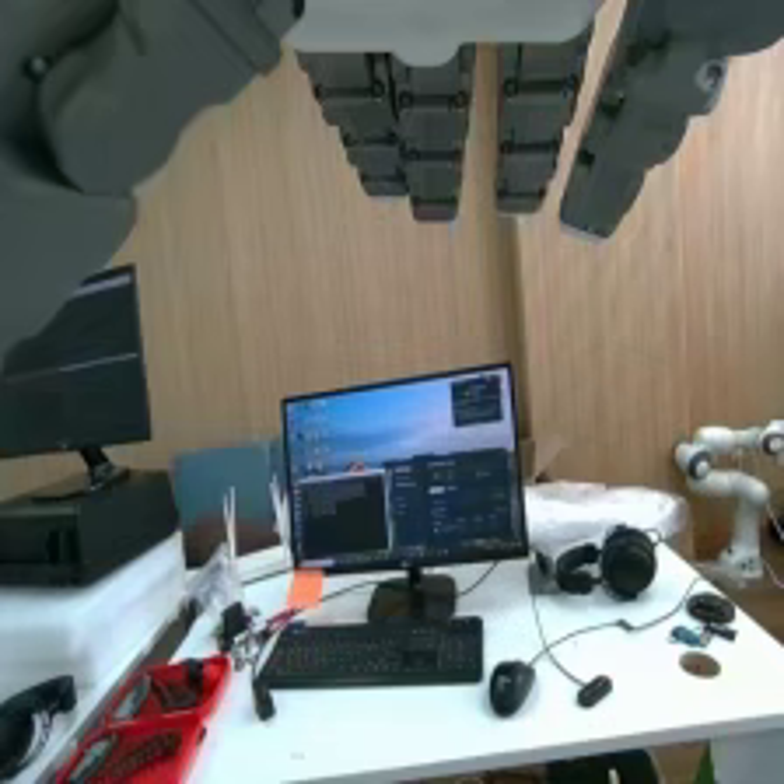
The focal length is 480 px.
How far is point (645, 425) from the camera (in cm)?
253.1
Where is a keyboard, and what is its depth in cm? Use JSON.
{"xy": [372, 652], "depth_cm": 95.7}
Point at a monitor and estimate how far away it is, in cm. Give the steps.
Location: (407, 470)
Edges: (293, 511), (518, 483)
Apparent size = √((518 − 293)² + (511 − 483)²) = 227 px
Actual size ≈ 52.6 cm
Distance from the camera = focal length × actual size ÷ apparent size = 480 × 52.6 ÷ 227 = 111.2 cm
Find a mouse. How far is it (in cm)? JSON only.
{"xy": [512, 687], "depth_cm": 78.8}
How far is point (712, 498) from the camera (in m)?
2.65
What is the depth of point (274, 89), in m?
2.77
